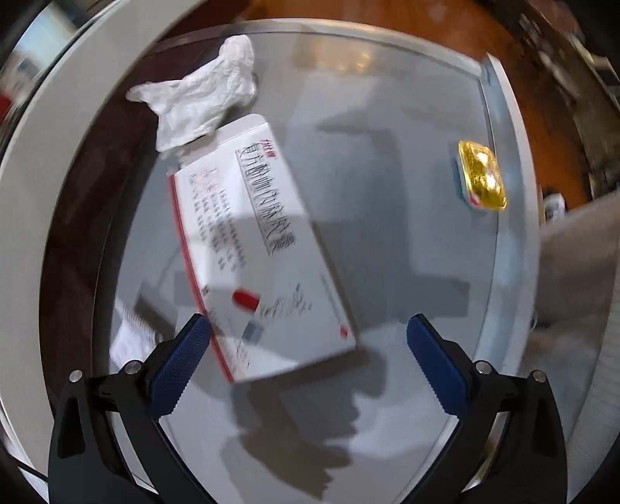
Q1. Point to a white cardboard medicine box, then give the depth in millimetres.
A1. (263, 247), 143 mm

